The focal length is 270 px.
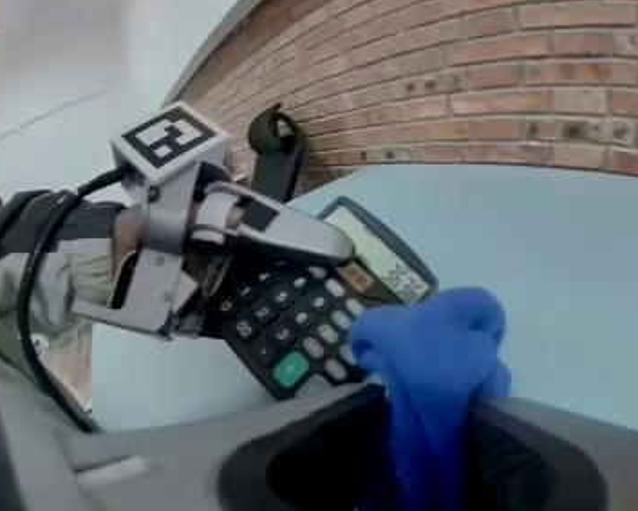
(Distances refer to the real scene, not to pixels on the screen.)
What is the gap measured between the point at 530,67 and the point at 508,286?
0.506 metres

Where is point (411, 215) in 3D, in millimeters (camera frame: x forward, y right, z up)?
(428, 148, 66)

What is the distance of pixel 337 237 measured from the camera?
0.194 m

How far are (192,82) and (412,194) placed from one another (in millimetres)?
1934

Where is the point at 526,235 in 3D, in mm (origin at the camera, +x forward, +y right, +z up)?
(276, 258, 26)

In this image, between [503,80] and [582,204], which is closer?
[582,204]

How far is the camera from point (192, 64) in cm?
140.6

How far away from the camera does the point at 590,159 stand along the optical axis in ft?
1.169

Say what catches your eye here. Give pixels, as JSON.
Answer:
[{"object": "cloth", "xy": [438, 351]}]

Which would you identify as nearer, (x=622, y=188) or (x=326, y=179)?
(x=622, y=188)

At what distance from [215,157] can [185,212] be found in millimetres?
48

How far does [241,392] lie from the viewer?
243 mm

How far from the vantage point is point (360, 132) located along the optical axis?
833 mm

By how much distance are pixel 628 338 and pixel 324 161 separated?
41.18 inches

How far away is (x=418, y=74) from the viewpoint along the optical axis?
1.925 feet

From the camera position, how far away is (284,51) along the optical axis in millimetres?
930

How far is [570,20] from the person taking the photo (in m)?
0.267

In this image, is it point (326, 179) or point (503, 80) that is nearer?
point (503, 80)
